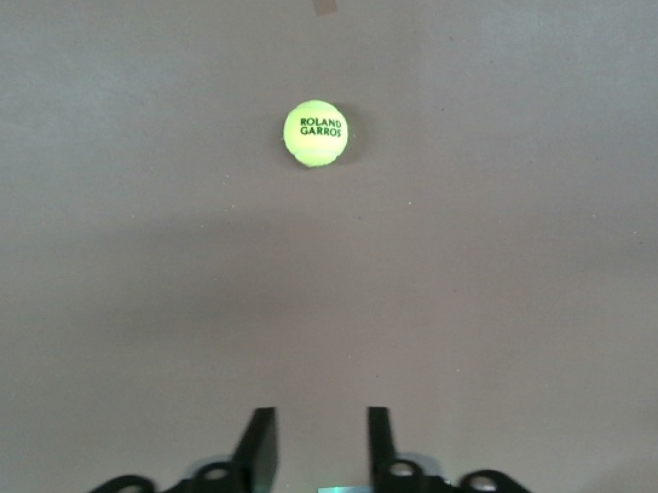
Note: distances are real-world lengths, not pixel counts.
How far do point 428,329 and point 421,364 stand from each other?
0.170 feet

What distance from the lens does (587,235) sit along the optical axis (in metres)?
0.543

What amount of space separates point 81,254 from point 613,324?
68.1 centimetres

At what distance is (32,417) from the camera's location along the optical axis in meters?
0.684

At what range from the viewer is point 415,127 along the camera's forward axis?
20.79 inches

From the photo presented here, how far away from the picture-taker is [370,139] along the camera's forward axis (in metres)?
0.536

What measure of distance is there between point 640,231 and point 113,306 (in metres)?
0.666

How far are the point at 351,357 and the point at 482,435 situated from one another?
21.8 cm

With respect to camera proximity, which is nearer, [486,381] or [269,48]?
[269,48]

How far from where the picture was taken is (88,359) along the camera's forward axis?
65.0 cm

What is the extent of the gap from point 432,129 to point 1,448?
76.1 centimetres

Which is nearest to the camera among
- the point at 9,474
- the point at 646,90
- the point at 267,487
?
the point at 267,487

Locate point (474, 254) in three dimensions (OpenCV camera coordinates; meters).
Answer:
(0.177, 0.010, 0.562)

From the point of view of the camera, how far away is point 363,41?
50.8 cm

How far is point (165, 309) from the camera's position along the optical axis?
0.620 meters

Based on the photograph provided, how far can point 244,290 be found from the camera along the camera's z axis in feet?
1.976

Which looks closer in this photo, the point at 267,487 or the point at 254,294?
the point at 267,487

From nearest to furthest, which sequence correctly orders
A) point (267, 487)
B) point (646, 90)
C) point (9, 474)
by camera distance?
point (267, 487)
point (646, 90)
point (9, 474)

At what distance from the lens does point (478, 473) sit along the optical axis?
0.115 metres

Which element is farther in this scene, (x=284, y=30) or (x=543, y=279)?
(x=543, y=279)

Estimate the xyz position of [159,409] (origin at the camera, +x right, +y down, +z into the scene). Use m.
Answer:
(-0.239, 0.230, 0.664)

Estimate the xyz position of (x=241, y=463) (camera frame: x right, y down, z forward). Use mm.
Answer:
(-24, 61, 130)

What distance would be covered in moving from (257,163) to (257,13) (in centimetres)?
16.0
